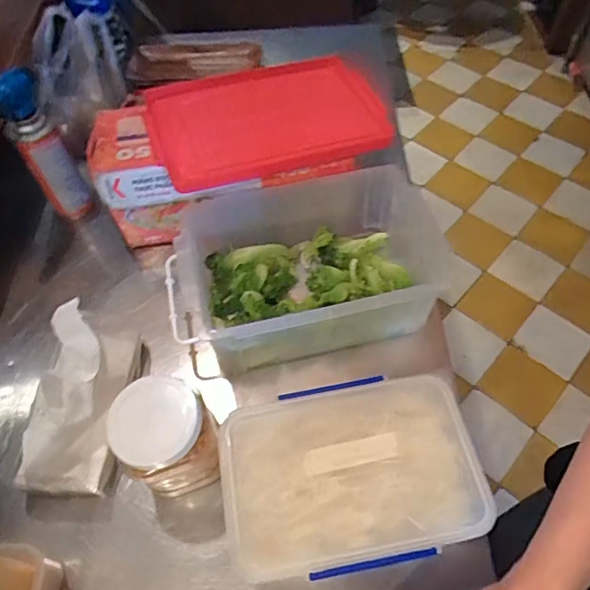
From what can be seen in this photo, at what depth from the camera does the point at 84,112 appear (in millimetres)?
824

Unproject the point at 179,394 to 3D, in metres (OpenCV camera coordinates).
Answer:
(-0.116, 0.100, 0.480)

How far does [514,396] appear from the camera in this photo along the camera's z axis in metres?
1.642

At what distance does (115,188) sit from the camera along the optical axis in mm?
632

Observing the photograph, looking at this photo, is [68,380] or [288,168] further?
[288,168]

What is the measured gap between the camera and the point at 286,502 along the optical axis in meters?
0.478

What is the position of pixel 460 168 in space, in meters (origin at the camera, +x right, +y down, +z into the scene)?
(0.768, -0.585, 2.204)

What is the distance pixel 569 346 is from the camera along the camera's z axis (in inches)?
65.86

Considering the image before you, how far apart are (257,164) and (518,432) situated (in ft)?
4.161

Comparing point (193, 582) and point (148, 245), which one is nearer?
point (193, 582)

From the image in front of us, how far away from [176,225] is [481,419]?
1193 mm

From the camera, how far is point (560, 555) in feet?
1.146

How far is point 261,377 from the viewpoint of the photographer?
0.645 meters

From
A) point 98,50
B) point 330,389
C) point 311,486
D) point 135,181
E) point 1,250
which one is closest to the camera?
point 311,486

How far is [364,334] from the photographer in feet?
2.048

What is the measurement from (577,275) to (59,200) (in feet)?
5.964

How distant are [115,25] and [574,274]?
174.8 cm

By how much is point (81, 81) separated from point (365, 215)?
545 mm

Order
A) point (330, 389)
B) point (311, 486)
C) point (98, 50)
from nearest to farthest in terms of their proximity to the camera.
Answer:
point (311, 486) → point (330, 389) → point (98, 50)

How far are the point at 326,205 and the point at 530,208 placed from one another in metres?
1.637

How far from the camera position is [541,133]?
2.513 metres

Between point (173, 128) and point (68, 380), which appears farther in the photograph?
point (173, 128)

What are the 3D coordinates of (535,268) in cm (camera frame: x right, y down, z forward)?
(92.2, -10.1, 183.5)
